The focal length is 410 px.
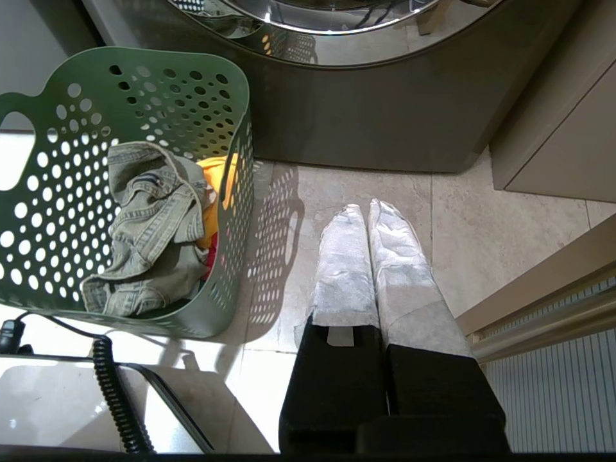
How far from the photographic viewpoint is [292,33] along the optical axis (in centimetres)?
52.7

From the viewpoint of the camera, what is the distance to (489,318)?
1.862ft

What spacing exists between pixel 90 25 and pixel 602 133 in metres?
0.838

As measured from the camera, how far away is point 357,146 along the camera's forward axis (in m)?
0.760

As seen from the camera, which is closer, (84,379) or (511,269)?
(84,379)

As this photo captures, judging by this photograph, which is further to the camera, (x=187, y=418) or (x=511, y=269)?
(x=511, y=269)

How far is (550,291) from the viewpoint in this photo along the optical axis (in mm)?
424

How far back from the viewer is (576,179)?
742mm

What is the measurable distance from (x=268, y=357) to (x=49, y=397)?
1.161 feet

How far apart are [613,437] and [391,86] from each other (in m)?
0.502

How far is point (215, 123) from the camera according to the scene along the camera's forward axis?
0.690 meters

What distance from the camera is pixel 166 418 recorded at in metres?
0.475

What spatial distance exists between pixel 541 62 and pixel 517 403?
48.0cm

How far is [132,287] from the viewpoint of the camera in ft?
2.278

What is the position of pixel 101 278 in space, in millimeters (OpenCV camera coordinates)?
(-344, 80, 707)

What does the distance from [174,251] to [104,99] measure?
0.257 meters

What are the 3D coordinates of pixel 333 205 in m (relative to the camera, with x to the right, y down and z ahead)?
(0.057, -0.054, 0.865)

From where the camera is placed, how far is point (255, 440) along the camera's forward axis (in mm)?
697

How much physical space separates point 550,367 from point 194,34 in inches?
24.64

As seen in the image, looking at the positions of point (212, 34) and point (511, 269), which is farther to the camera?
point (511, 269)

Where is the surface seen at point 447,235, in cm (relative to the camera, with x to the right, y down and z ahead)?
(29.2, 1.0, 83.4)
